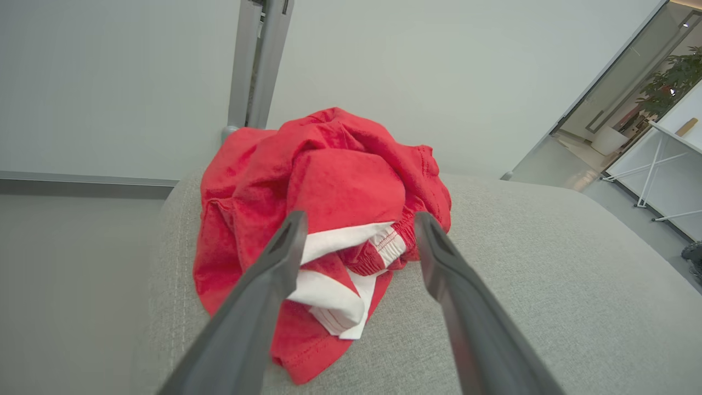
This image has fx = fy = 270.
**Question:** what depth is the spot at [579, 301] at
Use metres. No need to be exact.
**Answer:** It's about 0.33 metres away.

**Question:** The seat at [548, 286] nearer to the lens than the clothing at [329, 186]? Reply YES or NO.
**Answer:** NO.

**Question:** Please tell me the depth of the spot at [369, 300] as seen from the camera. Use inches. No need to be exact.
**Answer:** About 8 inches.

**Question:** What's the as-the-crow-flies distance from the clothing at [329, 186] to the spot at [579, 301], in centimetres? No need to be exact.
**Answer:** Just about 38 centimetres.

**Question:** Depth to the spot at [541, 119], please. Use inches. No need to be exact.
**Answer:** Maybe 35 inches.

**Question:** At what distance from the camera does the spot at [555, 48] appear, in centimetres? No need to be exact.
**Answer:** It's 69 centimetres away.

